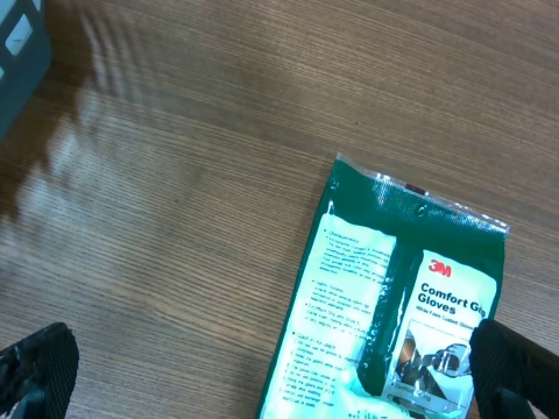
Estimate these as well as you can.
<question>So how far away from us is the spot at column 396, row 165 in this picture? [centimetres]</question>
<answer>roughly 27.8 cm</answer>
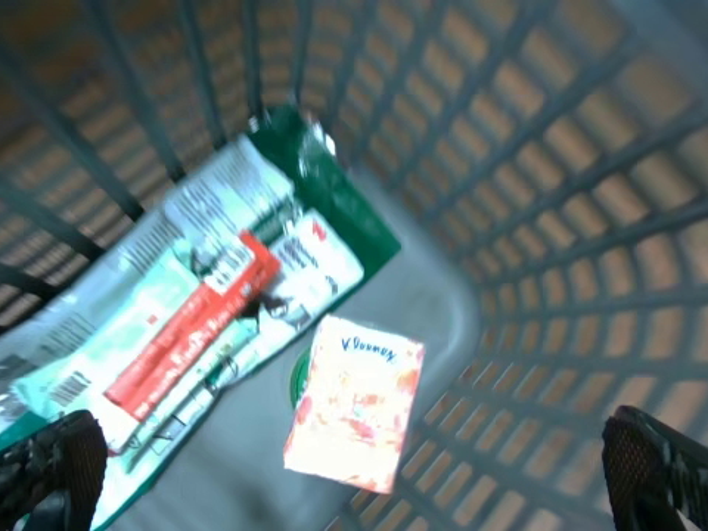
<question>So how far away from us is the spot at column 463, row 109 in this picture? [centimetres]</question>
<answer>roughly 24.1 cm</answer>
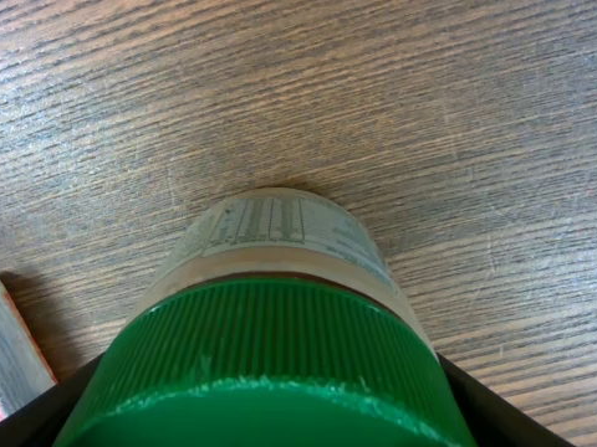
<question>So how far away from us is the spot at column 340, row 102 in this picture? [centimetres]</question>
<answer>roughly 11.5 cm</answer>
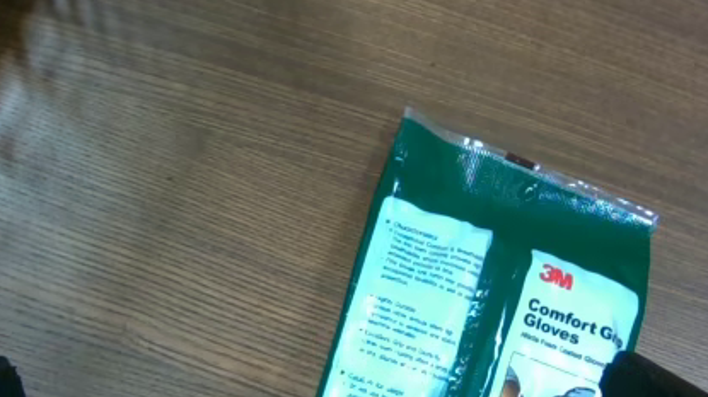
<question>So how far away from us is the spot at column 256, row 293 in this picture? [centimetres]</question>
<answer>roughly 24.4 cm</answer>
